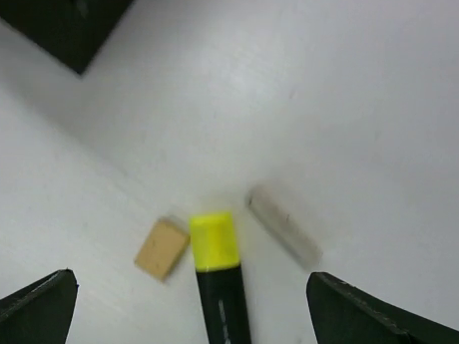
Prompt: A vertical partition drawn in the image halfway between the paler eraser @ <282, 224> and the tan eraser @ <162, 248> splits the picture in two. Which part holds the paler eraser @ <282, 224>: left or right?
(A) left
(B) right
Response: (B) right

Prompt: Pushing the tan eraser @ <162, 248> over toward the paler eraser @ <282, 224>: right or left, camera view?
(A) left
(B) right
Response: (B) right

